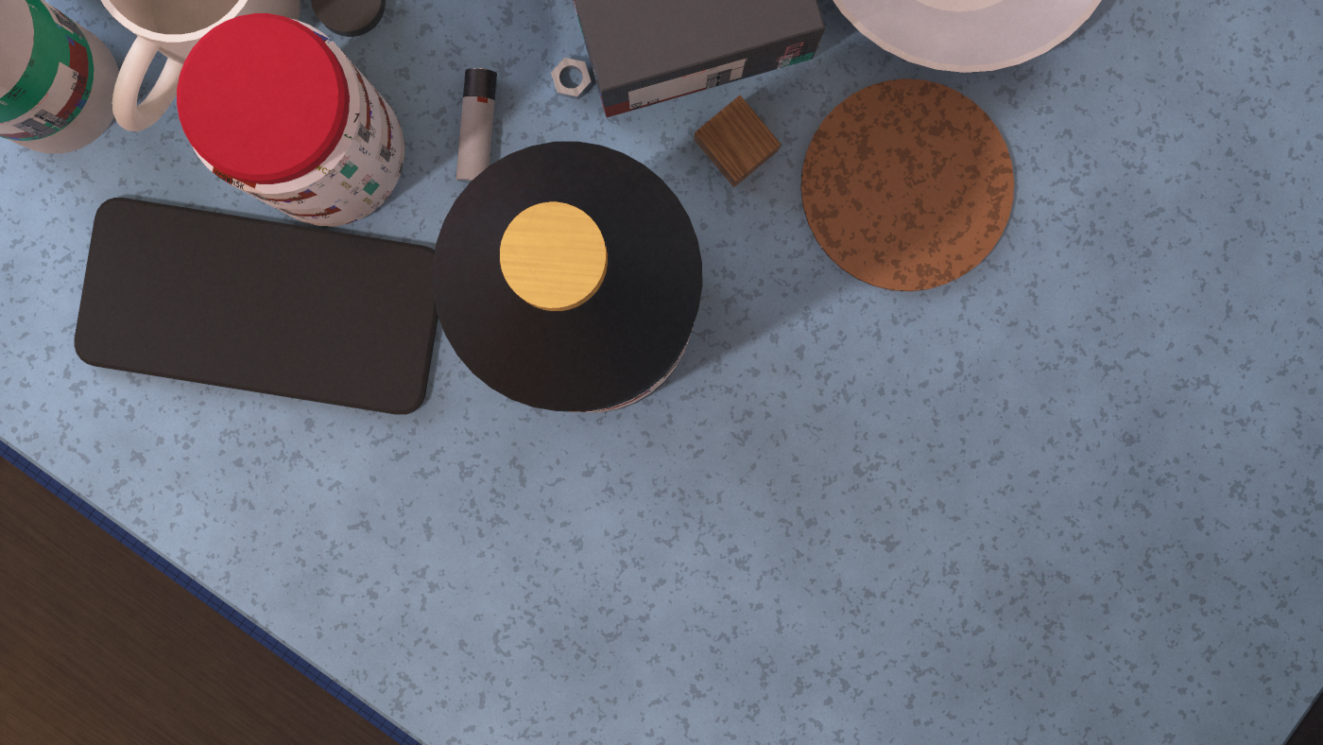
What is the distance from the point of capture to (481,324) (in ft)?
1.867

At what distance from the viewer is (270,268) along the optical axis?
819 mm

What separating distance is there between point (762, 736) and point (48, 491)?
0.956m

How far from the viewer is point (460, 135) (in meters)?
0.818

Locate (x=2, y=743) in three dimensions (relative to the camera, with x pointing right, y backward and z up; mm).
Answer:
(-367, -1020, -207)

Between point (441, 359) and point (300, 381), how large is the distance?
0.209 ft

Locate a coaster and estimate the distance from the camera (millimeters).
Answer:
[907,184], 824 millimeters

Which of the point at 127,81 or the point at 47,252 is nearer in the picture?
the point at 127,81

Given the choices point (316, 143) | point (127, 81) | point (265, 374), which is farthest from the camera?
point (265, 374)

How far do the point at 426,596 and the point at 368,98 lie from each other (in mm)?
231

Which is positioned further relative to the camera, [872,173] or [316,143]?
[872,173]

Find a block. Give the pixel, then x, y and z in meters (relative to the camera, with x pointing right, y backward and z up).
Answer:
(736, 141), at (0.033, -0.806, 0.102)

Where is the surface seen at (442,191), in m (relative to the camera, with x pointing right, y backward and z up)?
(-0.099, -0.828, 0.082)

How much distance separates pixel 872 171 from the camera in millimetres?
824

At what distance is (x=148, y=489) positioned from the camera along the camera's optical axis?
0.825m

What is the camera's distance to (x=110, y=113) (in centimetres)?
82.3

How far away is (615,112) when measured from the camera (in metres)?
0.820

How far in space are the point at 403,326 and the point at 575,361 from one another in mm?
269

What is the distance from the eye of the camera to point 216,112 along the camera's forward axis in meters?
0.682
